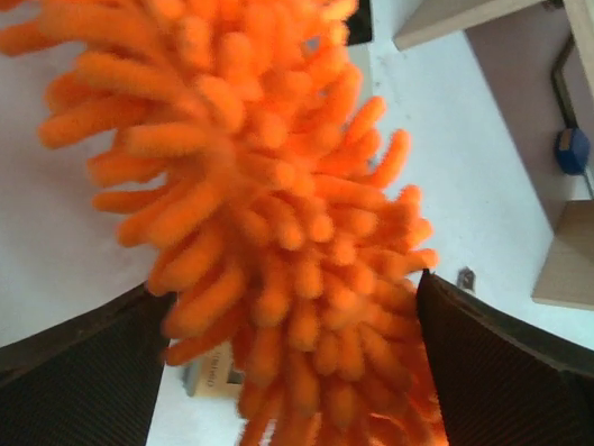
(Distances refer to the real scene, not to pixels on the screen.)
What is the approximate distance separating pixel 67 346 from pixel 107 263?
0.413ft

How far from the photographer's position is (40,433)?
0.07 m

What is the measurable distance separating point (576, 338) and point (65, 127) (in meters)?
0.64

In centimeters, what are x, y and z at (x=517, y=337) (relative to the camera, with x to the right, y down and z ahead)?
(4.5, 2.3, 8.9)

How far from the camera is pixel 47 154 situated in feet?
0.61

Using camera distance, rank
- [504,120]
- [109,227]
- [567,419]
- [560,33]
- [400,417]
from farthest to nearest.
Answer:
1. [560,33]
2. [504,120]
3. [109,227]
4. [400,417]
5. [567,419]

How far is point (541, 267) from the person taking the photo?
0.49m

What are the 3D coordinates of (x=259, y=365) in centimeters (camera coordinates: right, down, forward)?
(-1.0, 3.8, 11.6)

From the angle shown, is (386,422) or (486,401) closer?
(486,401)

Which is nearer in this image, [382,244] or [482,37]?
[382,244]

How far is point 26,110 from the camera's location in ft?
0.60

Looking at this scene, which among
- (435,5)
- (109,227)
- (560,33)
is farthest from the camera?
(560,33)

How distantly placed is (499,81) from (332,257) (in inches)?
15.31

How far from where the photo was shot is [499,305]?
1.410ft

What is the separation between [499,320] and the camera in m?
0.10

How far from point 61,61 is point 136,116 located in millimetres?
111

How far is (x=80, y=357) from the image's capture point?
8.5cm

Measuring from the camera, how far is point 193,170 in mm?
111

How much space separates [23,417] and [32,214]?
0.14 metres

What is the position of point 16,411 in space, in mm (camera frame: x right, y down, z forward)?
(-43, 29, 66)

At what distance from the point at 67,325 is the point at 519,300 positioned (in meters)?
0.46

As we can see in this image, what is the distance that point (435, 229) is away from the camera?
36.1 centimetres
